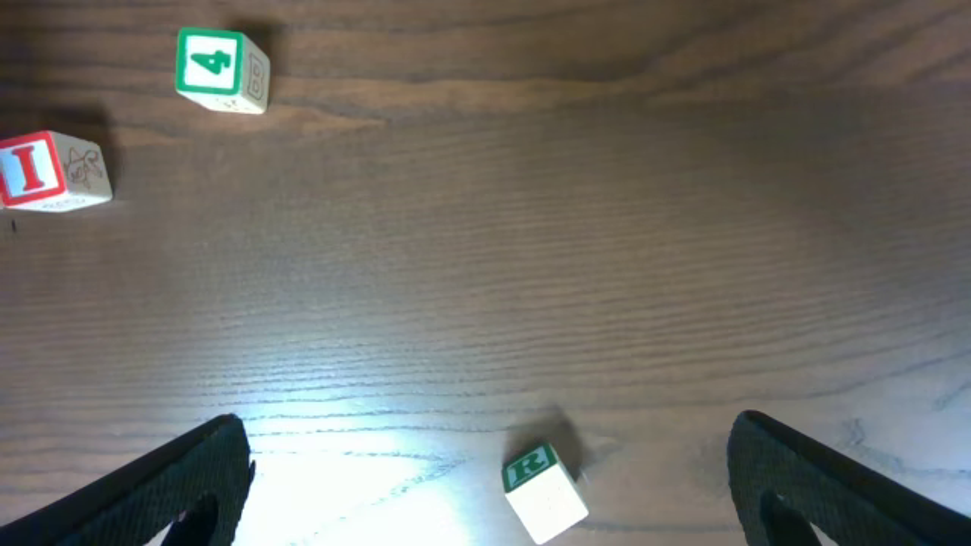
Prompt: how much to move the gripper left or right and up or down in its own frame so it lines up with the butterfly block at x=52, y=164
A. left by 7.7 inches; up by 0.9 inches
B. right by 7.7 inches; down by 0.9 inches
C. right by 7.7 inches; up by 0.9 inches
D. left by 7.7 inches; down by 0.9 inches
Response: A

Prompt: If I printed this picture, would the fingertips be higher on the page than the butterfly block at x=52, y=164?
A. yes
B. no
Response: B

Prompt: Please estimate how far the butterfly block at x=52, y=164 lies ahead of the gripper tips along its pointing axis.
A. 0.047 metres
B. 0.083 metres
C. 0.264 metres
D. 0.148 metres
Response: D

